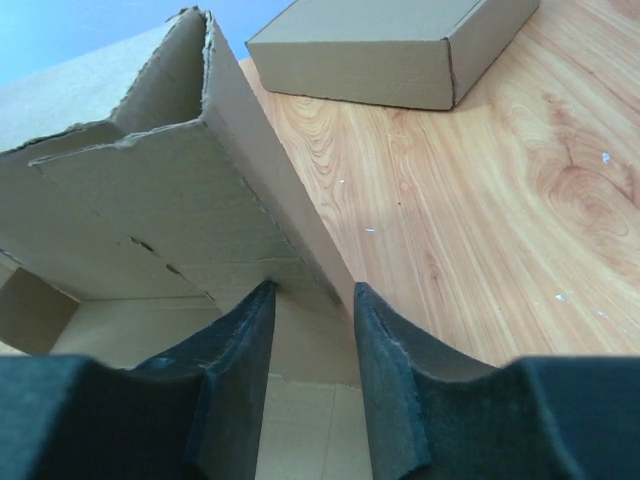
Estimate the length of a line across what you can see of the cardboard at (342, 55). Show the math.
Real size ~ 27.2 cm
Edges: (251, 55), (498, 55)
Size in pixels = 498 - 251 = 247 px
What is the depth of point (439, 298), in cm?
23.1
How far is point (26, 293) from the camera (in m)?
0.304
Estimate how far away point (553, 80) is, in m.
0.320
